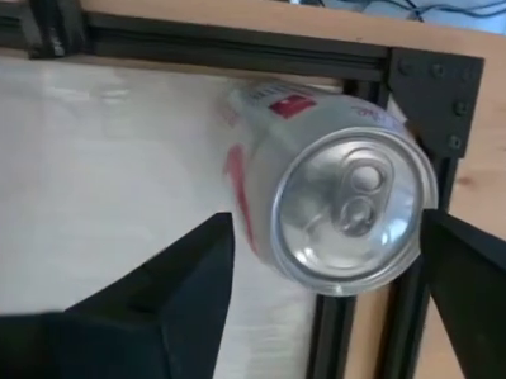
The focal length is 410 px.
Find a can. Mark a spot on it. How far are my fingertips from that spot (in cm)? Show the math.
Where the fingertips would meet: at (328, 238), depth ~ 10.9 cm
Can: at (329, 171), depth ~ 12.6 cm
Forward = object depth - fingertip depth = 12.6 - 10.9 = 1.7 cm
Right of the fingertips ~ 0.2 cm
Down from the fingertips ~ -1.8 cm
Straight-line distance = sqrt(forward**2 + right**2 + down**2) = sqrt(1.7**2 + 0.2**2 + (-1.8)**2) = 2.5 cm
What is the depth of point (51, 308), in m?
0.234
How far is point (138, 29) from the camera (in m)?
0.197
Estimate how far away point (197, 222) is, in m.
0.240
